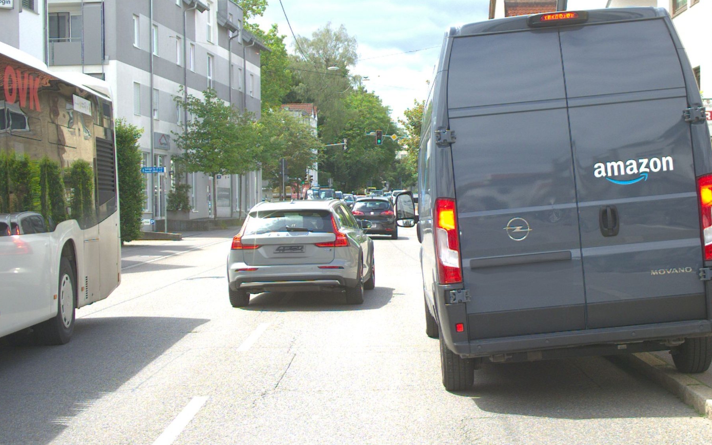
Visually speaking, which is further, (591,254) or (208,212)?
(208,212)

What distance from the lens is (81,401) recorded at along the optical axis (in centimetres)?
1011

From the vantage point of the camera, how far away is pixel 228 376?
452 inches

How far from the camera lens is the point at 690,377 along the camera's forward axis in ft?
33.6

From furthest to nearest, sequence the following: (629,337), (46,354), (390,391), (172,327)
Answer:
(172,327), (46,354), (390,391), (629,337)

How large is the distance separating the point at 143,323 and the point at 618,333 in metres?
8.54

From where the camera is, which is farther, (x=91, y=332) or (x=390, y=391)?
(x=91, y=332)

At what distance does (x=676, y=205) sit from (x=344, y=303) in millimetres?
10243

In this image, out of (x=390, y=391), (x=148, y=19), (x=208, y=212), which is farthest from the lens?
(x=208, y=212)

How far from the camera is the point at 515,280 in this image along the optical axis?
31.0 feet

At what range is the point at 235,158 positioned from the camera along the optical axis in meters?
62.7

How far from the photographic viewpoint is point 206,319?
56.2 ft

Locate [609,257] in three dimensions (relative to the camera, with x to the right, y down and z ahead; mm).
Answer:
(1753, 241, 9376)

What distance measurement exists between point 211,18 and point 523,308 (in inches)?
2442

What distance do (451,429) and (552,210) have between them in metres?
1.71

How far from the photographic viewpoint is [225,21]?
240 ft

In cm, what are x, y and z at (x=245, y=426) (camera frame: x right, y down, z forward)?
(-73, 134, 895)

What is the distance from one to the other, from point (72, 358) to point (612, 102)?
20.3 ft

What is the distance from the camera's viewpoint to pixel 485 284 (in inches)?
373

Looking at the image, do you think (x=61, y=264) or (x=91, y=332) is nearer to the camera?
(x=61, y=264)

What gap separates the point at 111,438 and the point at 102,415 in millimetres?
981

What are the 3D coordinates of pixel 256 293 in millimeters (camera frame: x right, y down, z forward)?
(-1370, 974, 18698)

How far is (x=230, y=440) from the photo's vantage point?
8411 millimetres
